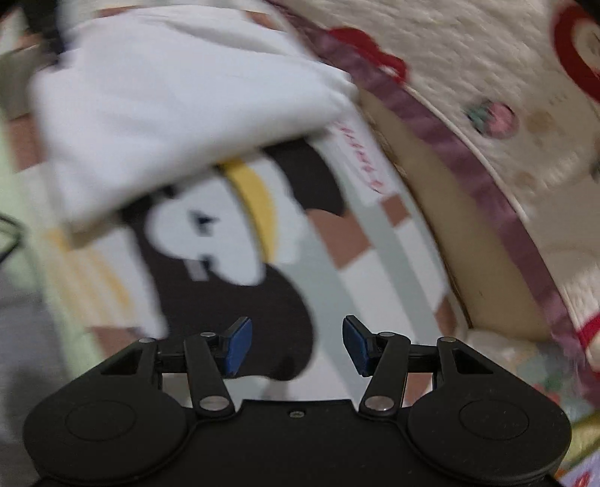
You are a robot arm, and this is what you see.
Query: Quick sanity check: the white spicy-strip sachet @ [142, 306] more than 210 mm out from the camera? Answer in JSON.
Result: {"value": null}
Query: Please verify whether the lens is less than 100 mm from the surface at [493, 83]. Answer in JSON.
Result: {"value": false}
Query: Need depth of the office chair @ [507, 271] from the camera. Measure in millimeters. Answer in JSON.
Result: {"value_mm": null}
Query: Where in the image can you see the quilted cover? Answer in JSON.
Result: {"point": [469, 67]}
Query: Give me the range from the camera to the surface at [411, 218]. Measure in millimeters. Answer in JSON.
Result: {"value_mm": 422}
